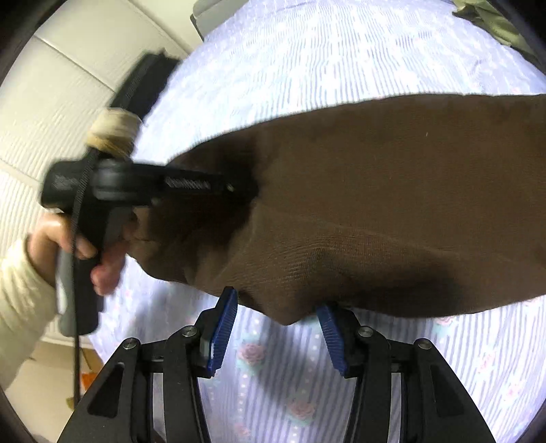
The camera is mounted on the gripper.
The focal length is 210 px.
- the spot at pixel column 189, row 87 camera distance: 44.0 centimetres
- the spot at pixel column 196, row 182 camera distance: 11.4 centimetres
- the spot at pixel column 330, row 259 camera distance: 10.1 centimetres
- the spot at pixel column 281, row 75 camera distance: 24.2 centimetres
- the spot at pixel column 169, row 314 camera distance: 21.8 centimetres
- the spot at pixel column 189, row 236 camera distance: 16.8 centimetres
